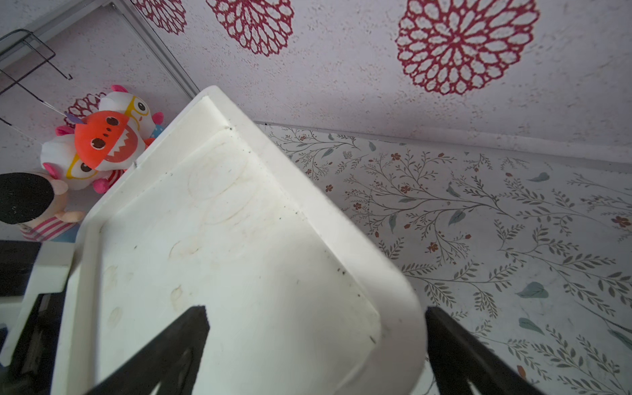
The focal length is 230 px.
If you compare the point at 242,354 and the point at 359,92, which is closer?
the point at 242,354

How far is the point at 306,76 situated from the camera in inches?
19.40

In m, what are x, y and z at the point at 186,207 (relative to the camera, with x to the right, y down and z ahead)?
(-0.108, 0.008, 0.187)

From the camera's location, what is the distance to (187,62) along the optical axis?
0.635m

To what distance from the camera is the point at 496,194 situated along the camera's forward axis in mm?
356

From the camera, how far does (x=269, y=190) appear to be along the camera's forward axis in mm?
159

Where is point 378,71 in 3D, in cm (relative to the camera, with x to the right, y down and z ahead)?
(11.4, -21.6, 41.3)

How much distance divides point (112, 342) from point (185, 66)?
0.715m

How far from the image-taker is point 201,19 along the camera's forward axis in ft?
1.627

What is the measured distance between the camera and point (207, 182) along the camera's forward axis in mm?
189

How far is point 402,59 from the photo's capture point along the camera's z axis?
1.234ft

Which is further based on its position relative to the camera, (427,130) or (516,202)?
(427,130)

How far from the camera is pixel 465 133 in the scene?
0.428 m

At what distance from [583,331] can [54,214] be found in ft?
2.897

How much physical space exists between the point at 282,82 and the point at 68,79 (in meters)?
0.497

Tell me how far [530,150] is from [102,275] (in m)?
0.602

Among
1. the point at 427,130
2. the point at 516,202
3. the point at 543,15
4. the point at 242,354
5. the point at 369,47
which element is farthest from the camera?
the point at 427,130

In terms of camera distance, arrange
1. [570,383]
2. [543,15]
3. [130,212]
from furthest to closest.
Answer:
[543,15]
[570,383]
[130,212]

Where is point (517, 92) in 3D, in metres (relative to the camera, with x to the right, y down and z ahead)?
(0.304, -0.147, 0.339)

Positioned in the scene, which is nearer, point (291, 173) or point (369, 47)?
point (291, 173)

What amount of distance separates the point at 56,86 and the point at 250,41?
1.492 ft

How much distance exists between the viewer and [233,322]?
0.133m

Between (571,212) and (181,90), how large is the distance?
94.5cm
